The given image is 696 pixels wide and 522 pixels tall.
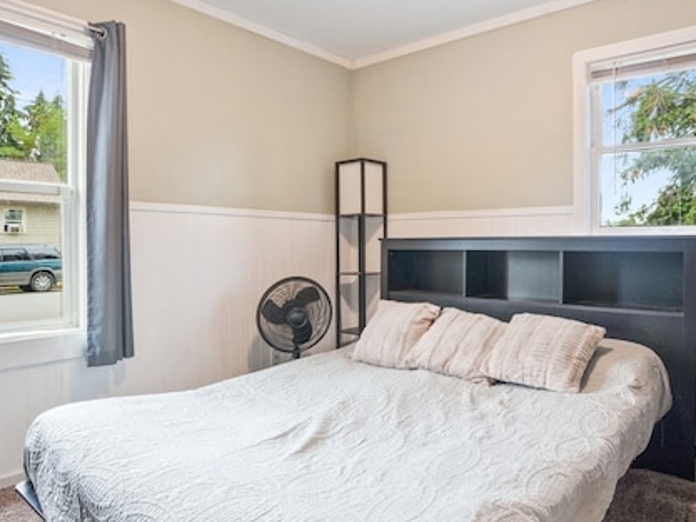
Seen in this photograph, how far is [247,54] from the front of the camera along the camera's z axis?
11.2 feet

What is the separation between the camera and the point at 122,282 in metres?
2.69

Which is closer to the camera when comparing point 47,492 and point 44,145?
point 47,492

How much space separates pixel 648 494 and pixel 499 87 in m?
2.36

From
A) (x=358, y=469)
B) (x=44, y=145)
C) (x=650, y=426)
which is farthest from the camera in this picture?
(x=44, y=145)

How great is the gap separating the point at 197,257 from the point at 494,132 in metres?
1.96

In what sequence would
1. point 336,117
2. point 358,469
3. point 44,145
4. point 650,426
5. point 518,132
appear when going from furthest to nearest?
point 336,117, point 518,132, point 44,145, point 650,426, point 358,469

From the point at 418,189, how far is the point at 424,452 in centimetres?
243

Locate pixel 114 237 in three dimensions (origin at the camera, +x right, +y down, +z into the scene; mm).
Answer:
(-1121, -109, 2638)

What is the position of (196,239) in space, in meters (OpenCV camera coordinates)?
(-0.87, -0.12, 3.13)

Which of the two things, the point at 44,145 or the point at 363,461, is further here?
the point at 44,145

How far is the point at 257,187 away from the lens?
349cm

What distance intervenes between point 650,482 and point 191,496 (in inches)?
82.1

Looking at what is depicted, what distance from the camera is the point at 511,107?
3.29 metres

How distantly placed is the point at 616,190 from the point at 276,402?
2185 mm

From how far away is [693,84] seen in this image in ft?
9.06

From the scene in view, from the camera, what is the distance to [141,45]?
289 cm

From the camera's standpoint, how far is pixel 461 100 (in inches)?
138

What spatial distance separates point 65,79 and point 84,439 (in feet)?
6.10

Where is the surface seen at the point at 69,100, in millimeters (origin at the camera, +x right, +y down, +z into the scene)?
(-1360, -780, 2711)

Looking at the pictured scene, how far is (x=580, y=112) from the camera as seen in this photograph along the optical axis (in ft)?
9.90

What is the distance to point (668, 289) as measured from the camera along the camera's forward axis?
8.89 feet

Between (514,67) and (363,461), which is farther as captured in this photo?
(514,67)
